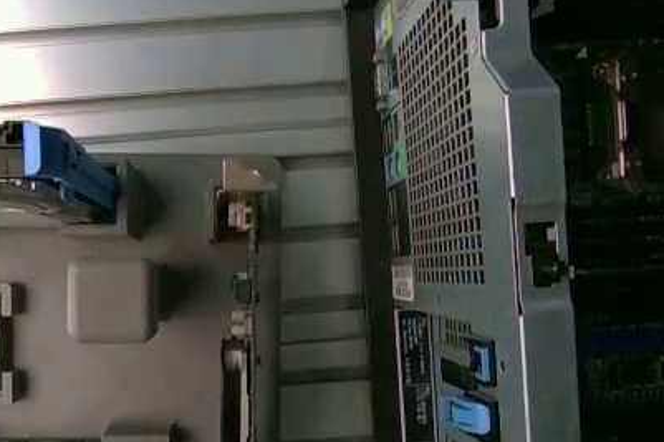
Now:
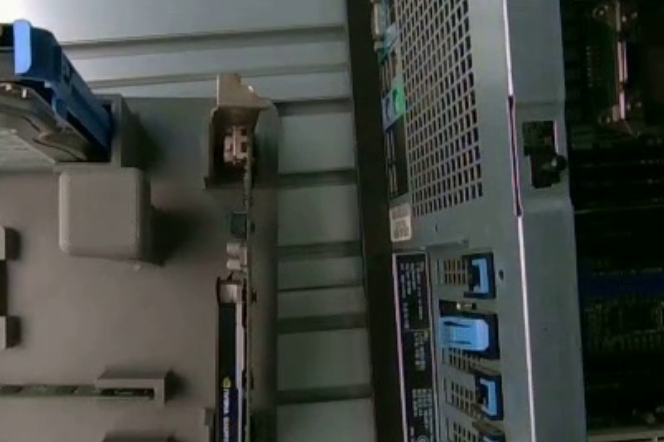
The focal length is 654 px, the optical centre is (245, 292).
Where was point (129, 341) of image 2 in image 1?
[134, 395]
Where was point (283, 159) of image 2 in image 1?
[286, 214]
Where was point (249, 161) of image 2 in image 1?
[253, 228]
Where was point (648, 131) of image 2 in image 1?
[647, 188]
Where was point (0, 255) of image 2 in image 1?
[7, 312]
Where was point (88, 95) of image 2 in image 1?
[95, 169]
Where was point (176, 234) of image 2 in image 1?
[180, 287]
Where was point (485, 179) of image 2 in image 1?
[487, 268]
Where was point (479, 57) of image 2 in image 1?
[481, 150]
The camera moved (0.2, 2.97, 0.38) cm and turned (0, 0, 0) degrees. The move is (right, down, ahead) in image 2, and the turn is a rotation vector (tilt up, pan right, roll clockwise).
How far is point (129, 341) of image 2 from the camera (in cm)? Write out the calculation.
Match in image 1: (134, 395)
Lens distortion: small
Without the rotation = (134, 395) rotated by (0, 0, 0) degrees = (134, 395)
Shift in y = 395 - 341 = 54 px
Pixels from centre = 395 - 292 = 103 px
Depth = (focal length * move down - pixels from centre * move ahead) / shift = (654 * 2.97 - 103 * 0.38) / 54 = (1942.38 - 39.14) / 54 = 1903.24 / 54 = 35.2 cm
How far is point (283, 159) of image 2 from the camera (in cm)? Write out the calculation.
Match in image 1: (286, 214)
Lens distortion: small
Without the rotation = (286, 214) rotated by (0, 0, 0) degrees = (286, 214)
Shift in y = 214 - 159 = 55 px
Pixels from centre = 214 - 292 = -78 px
Depth = (focal length * move down - pixels from centre * move ahead) / shift = (654 * 2.97 - (-78) * 0.38) / 55 = (1942.38 - (-29.64)) / 55 = 1972.02 / 55 = 35.9 cm
